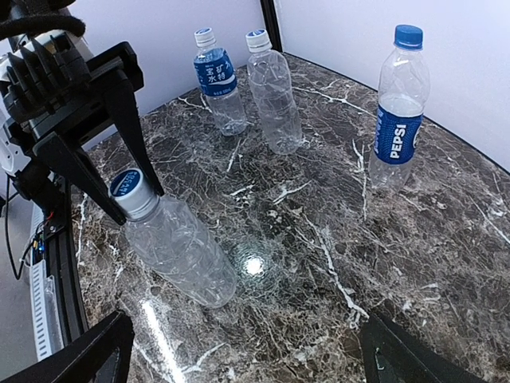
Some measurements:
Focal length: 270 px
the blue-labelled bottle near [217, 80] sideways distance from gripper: left by 2 in
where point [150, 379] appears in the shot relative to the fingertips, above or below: below
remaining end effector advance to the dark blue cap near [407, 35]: 7 in
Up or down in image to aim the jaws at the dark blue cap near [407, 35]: up
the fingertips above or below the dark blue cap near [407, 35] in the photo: below
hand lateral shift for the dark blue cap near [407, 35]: right by 6 in
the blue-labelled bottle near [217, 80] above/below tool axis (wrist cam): up by 3 in
